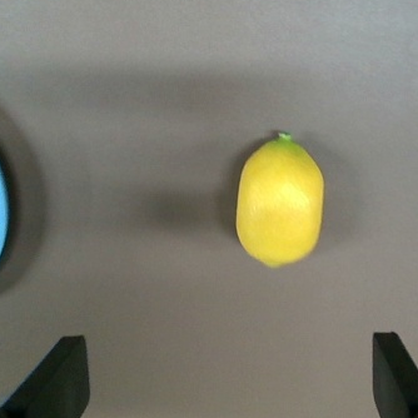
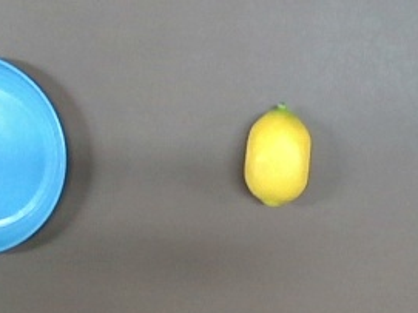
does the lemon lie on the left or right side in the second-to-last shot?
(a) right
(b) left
(a) right
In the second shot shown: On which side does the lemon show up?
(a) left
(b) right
(b) right
